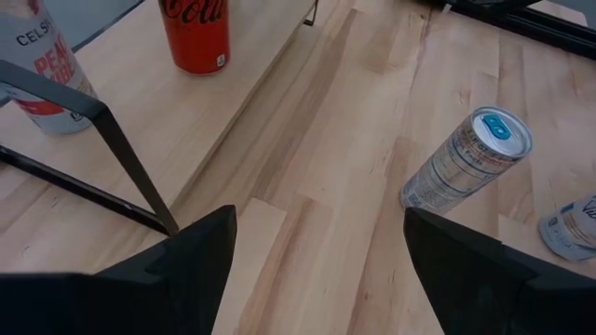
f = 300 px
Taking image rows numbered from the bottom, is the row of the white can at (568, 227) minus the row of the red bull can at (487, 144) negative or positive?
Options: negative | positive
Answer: negative
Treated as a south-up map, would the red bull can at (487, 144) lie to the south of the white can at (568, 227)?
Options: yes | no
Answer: yes
